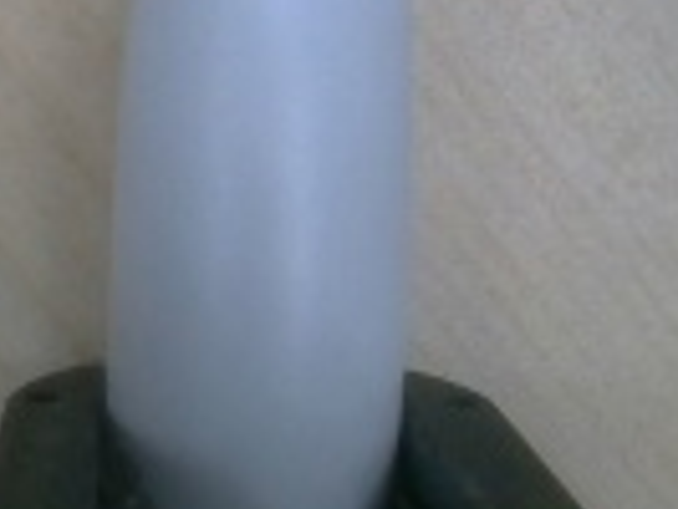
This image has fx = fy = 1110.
[request] How far from the spot at <395, 481> is the smooth white handle at <257, 282>?
[reply] The estimated distance from the spot at <395, 481> to the smooth white handle at <257, 282> is 21 mm.
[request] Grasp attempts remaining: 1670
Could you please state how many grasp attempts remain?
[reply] 1670 grasp attempts
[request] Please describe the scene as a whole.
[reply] A smooth, pale, bluish-white object extends from the top of the view down between two dark gripper jaws at the bottom. Behind it is a plain, light beige surface with a faint grain. The image is rather blurry, and the full shape of the pale object cannot be seen.
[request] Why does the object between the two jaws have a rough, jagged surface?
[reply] Its surface actually looks smooth.
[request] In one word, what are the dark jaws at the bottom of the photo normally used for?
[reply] Gripping
